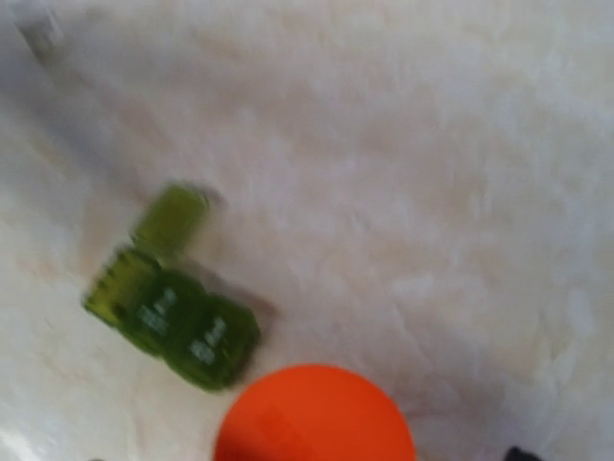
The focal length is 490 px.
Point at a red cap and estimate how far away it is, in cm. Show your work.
Pixel: (305, 412)
Edges: (227, 412), (400, 412)
Size in pixels = 400 - 227 = 173 px
Real size ≈ 4.4 cm
Depth = focal length * real size / size in pixels = 490 * 4.4 / 173 = 12.5 cm
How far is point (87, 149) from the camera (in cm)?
31.2
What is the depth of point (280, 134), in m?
0.300
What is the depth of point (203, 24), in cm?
36.3
